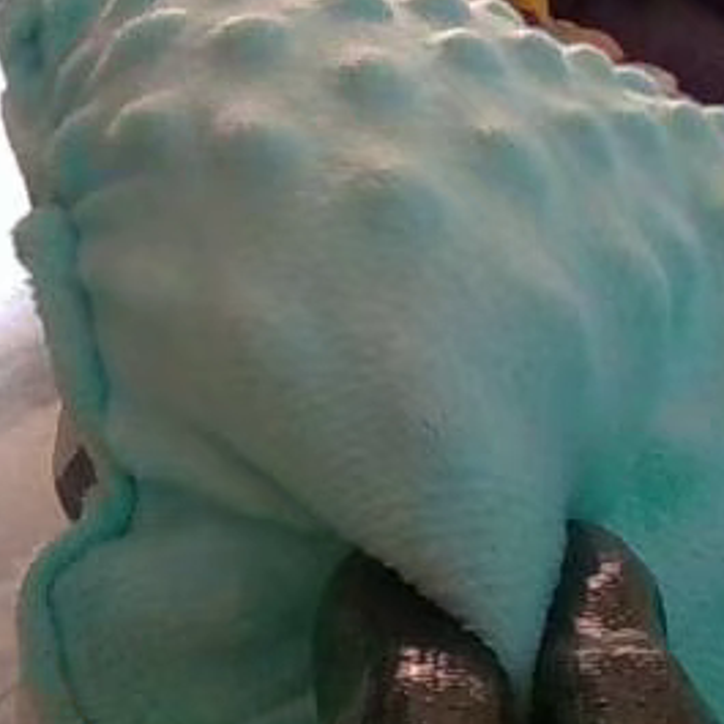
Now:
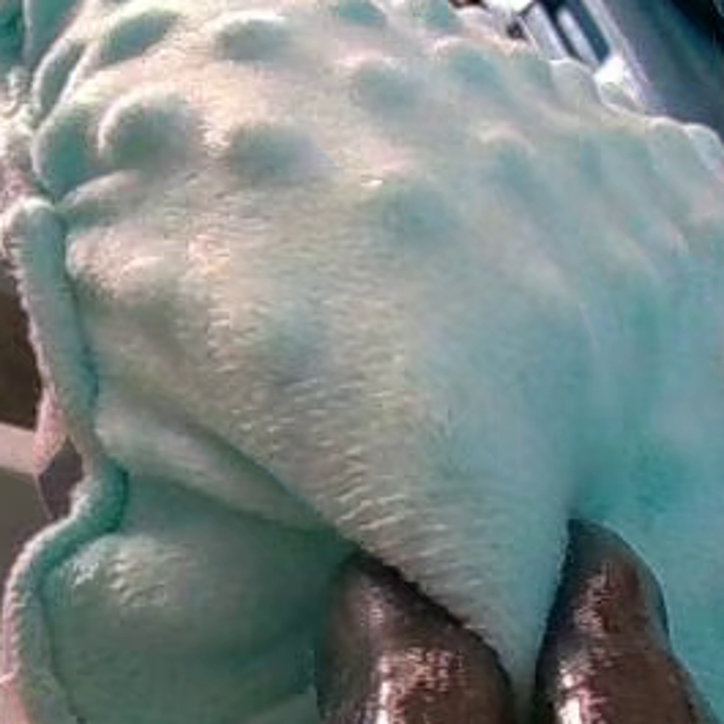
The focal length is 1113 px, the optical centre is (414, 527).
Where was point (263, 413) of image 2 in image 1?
moved
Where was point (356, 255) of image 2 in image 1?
moved
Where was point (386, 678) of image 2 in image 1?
moved
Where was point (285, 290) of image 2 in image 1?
moved
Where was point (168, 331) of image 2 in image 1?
moved
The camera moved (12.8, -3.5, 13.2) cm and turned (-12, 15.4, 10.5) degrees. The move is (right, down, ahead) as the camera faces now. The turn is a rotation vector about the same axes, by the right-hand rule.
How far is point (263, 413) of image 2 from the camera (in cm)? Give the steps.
Match in image 1: it moved, so can't triangulate
Estimated depth ≈ 9.1 cm
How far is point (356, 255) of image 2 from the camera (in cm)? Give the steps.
Match in image 1: it moved, so can't triangulate
Estimated depth ≈ 9.7 cm
